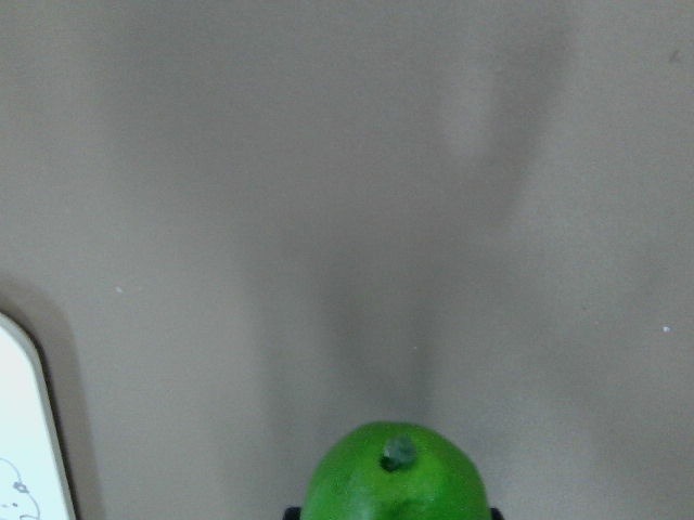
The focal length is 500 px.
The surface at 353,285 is 0.000 meters above the table.
